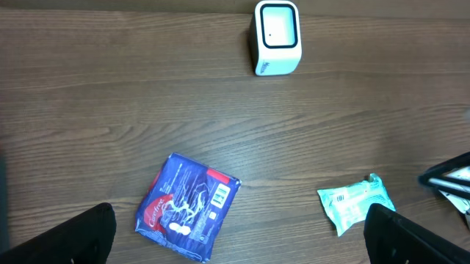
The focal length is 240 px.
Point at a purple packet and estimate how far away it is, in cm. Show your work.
Location: (186, 202)
Edges: (168, 247), (203, 165)
Apparent size = sqrt((203 - 168)^2 + (247 - 165)^2) = 89 px
True size ≈ 12.4 cm
Depth = focal length * true size / apparent size = 240 * 12.4 / 89 = 33.4 cm
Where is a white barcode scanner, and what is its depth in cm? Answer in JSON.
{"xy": [275, 40], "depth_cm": 45.0}
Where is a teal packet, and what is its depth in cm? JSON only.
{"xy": [348, 201], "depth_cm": 43.3}
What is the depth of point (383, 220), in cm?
8.0
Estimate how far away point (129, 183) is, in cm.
39.4
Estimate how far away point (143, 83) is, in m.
0.45
